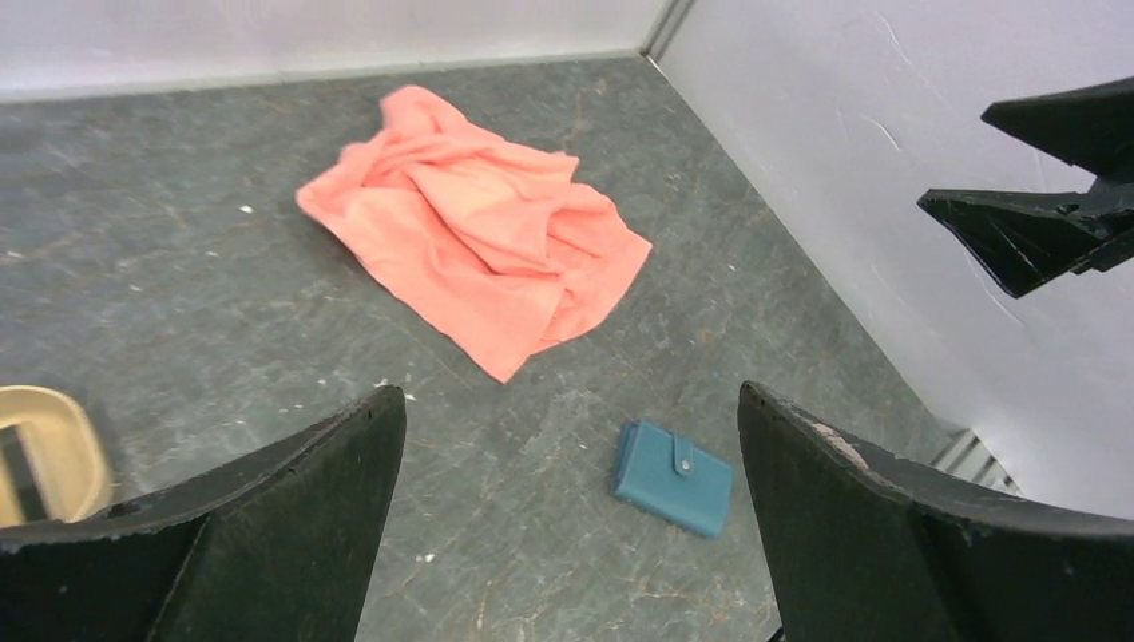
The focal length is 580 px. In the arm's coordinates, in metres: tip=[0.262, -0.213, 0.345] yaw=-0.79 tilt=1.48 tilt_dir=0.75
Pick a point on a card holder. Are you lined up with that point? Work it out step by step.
Card holder: pixel (671, 478)
Spot straight below the gripper: (396, 592)
Gap right in the image ≈ 0.223 m
Gap up in the image ≈ 0.104 m
Image right, in the arm's axes = (cos(yaw), sin(yaw)) = (cos(-0.79), sin(-0.79)) = (0.704, -0.710)
Image up, in the arm's axes = (-sin(yaw), cos(yaw)) = (0.710, 0.704)
Move = gap right × image right + gap up × image up = 0.223 × (0.704, -0.710) + 0.104 × (0.710, 0.704) = (0.231, -0.085) m
Target = tip + move = (0.262, -0.213) + (0.231, -0.085) = (0.493, -0.298) m
Length of the move = √(0.231² + (-0.085)²) = 0.246 m
Lined up (within 0.02 m)? 0.246 ≥ 0.02, so no
